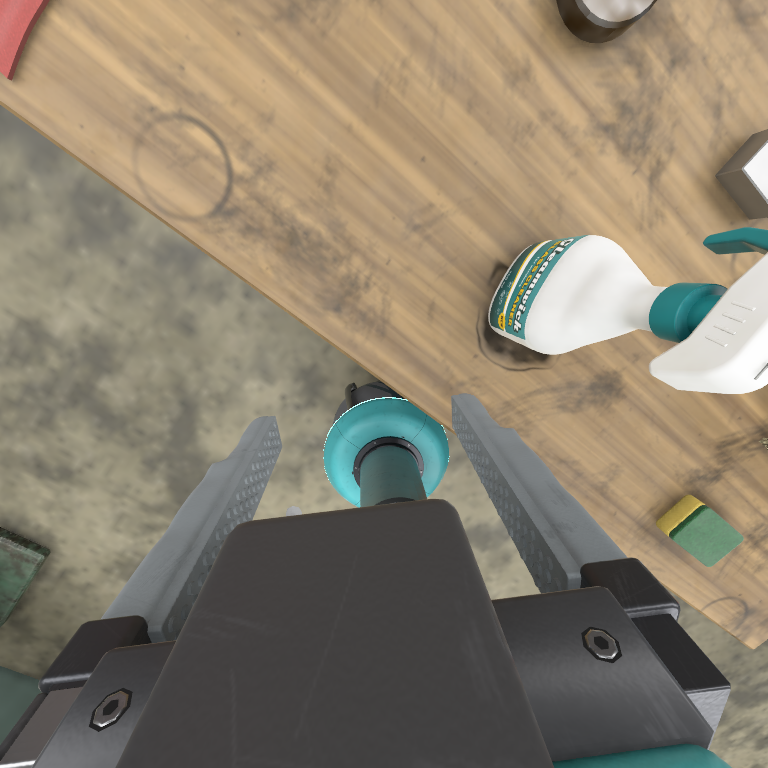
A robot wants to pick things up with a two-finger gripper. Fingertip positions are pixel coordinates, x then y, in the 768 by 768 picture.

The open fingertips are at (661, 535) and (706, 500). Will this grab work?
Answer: Yes

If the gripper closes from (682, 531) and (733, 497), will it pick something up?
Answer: No

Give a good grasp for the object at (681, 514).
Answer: [[670, 546], [716, 506]]

